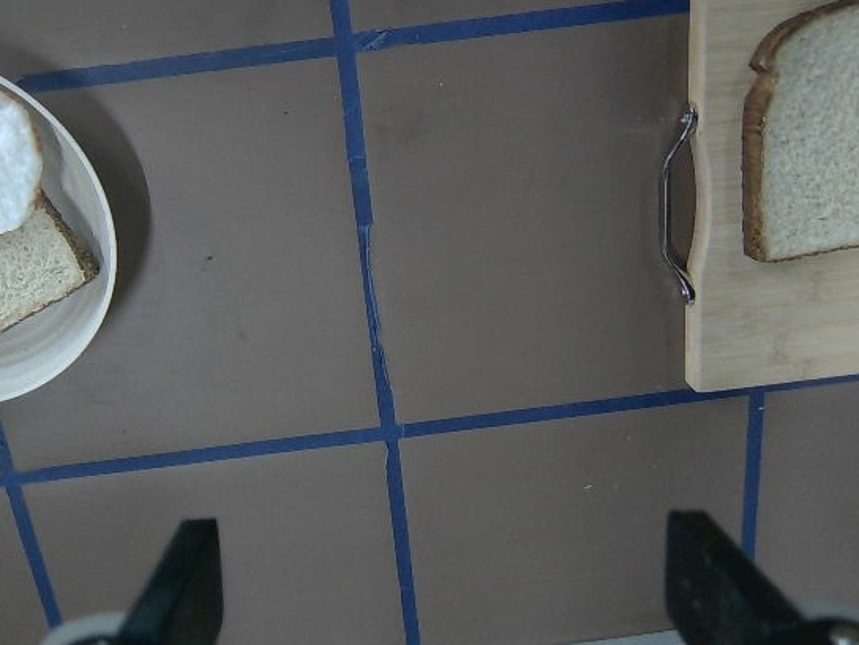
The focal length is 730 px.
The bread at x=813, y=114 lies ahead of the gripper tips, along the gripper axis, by 0.246 metres.
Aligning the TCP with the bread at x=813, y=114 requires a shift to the right.
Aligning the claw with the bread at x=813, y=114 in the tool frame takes 0.217 metres right and 0.112 metres up.
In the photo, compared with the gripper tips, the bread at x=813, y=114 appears higher.
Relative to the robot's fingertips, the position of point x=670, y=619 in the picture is lower.
